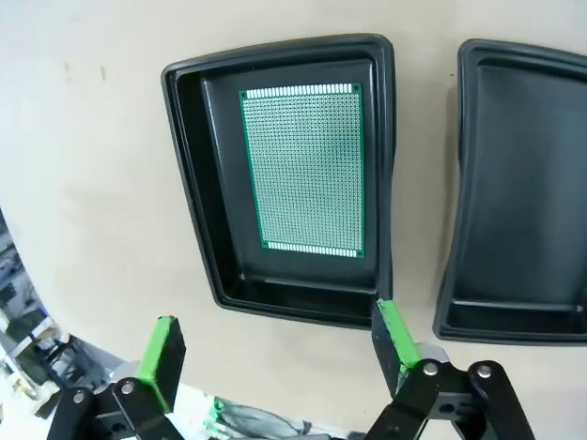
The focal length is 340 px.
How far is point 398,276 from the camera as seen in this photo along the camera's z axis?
236 millimetres

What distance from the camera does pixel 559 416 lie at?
0.790ft

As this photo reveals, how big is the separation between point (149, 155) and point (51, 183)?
0.18 m

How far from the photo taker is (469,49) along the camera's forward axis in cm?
13.2

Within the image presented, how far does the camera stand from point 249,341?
1.066 ft

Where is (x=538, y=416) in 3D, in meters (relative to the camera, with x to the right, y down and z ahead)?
(0.262, 0.207, 0.250)

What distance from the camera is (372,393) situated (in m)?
0.30

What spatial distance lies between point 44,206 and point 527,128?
0.50 meters

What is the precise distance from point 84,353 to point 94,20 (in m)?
3.45

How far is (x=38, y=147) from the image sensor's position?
31.4 cm

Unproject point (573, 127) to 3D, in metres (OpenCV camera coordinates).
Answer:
(0.166, -0.057, 0.148)

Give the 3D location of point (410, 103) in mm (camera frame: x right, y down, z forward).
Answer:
(68, -68, 182)

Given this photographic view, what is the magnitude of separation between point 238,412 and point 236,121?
67.1 centimetres

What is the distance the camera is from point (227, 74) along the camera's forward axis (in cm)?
20.6

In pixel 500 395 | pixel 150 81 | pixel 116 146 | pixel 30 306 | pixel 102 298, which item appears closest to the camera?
pixel 500 395

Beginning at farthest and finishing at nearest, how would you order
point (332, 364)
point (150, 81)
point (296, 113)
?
point (332, 364) > point (150, 81) > point (296, 113)

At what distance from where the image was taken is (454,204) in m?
0.20

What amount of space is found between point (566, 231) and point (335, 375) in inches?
9.56

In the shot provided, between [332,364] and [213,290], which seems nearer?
[213,290]

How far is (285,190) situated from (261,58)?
0.09 m

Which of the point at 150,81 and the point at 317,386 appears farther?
the point at 317,386

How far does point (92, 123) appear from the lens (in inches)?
10.56

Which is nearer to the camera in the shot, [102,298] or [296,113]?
[296,113]
